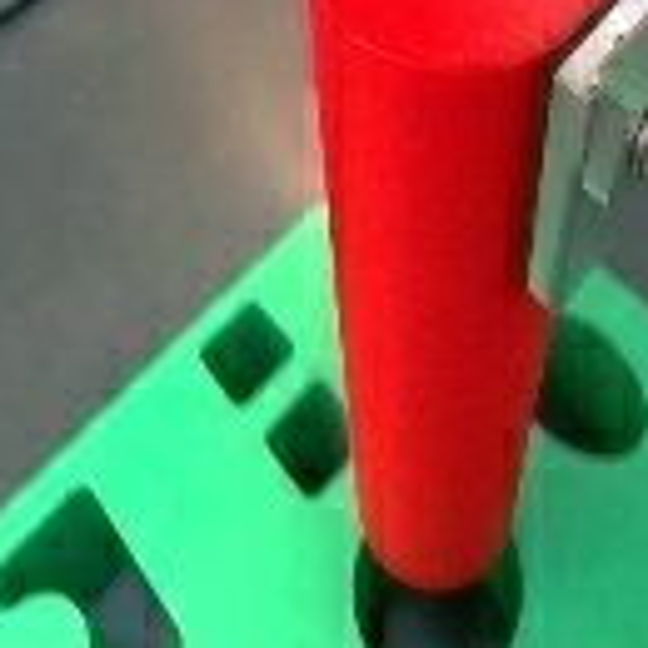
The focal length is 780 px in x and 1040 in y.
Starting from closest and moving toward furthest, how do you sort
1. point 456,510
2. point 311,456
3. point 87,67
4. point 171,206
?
point 456,510
point 311,456
point 171,206
point 87,67

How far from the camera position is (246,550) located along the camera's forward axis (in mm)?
255

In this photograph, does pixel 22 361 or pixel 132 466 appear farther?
pixel 22 361

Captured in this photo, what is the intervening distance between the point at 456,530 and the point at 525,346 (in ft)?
0.180

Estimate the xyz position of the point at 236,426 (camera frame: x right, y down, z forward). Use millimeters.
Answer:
(-30, 27, 277)

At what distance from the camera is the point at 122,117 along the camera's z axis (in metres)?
0.429

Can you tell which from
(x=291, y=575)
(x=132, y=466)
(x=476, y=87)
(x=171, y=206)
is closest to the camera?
(x=476, y=87)

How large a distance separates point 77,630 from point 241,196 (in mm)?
187

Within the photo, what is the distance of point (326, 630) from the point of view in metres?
0.239

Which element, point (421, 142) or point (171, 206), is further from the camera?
point (171, 206)

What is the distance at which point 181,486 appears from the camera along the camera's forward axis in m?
0.269

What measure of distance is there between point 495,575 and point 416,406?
0.125 meters

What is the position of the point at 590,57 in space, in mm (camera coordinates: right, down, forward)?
(38, -28, 106)

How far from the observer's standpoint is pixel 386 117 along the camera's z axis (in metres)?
0.117

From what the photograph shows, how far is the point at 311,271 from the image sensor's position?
0.994 feet

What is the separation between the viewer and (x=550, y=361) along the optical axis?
301mm

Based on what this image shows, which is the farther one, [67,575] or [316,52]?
[67,575]

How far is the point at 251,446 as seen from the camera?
0.891ft

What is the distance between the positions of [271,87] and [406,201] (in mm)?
312

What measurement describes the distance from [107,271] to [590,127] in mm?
307

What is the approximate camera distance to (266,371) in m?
0.321

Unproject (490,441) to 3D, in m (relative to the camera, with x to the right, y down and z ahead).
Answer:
(0.038, 0.020, 0.173)

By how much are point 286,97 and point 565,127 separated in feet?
1.059
